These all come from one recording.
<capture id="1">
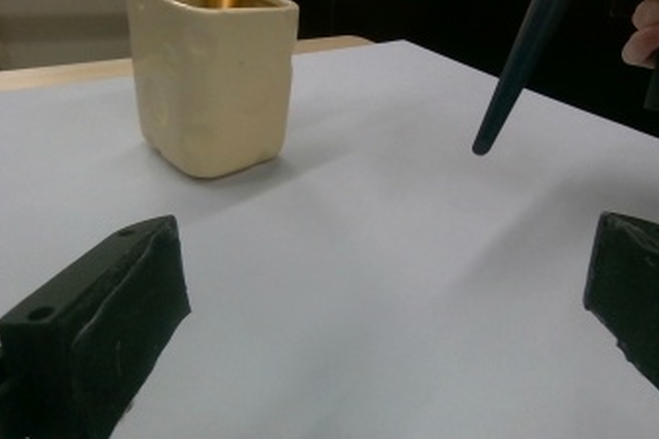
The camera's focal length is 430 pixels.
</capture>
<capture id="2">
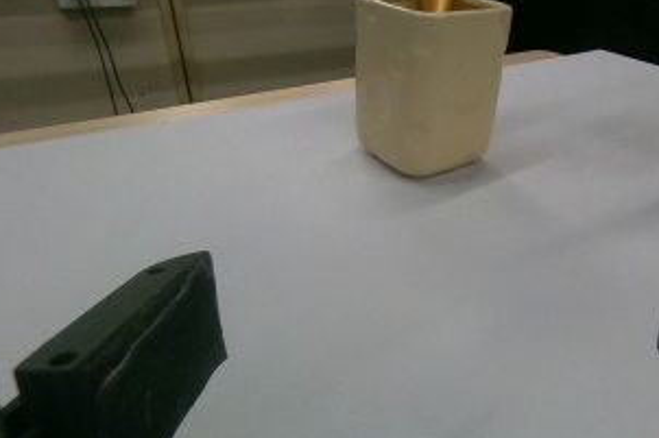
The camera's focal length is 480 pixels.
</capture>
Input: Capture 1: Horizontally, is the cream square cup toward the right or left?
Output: Left.
